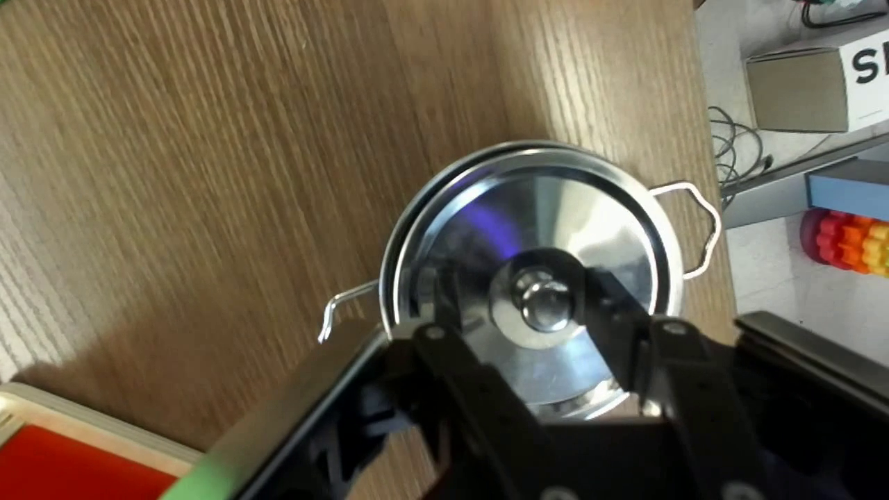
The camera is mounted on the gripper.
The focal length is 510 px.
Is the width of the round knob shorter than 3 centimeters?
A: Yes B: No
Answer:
A
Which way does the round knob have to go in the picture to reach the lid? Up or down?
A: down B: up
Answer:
B
